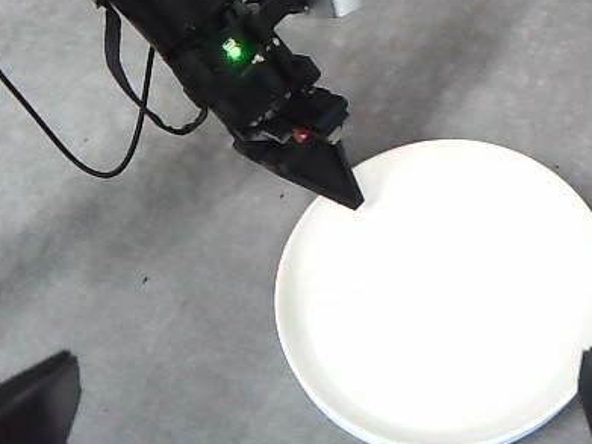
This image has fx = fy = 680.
[INFO] lateral correction for the white plate at (445, 293): right
[INFO] the white plate at (445, 293) depth along approach from the fingertips (mm): 286
